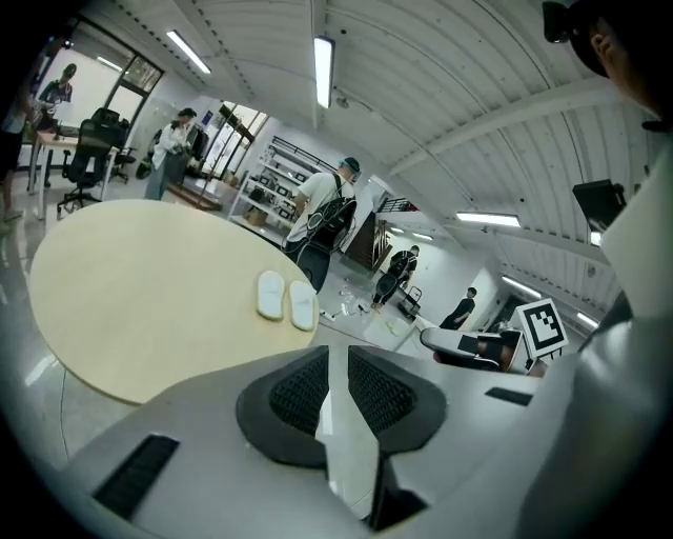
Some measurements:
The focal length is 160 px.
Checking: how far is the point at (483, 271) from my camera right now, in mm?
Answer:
4554 millimetres
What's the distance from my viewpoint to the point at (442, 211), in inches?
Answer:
182.4 inches
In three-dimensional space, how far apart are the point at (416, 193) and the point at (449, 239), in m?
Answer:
3.193 metres
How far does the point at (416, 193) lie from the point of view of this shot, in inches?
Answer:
179.0 inches
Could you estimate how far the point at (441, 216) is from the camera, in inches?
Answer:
192.9 inches
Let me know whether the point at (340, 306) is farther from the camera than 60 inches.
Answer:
yes
